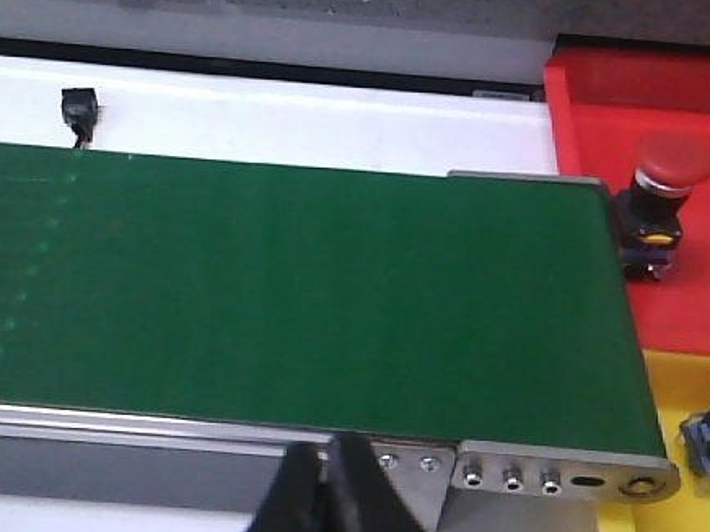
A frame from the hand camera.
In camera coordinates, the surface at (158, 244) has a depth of 0.351m.
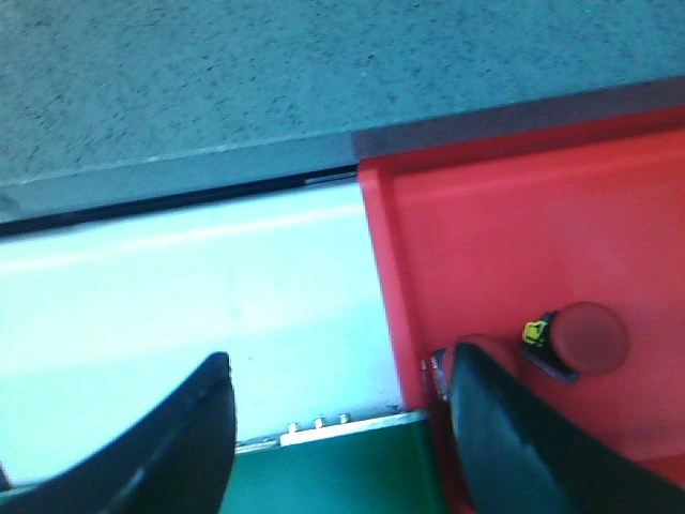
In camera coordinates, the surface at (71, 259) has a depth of 0.393m.
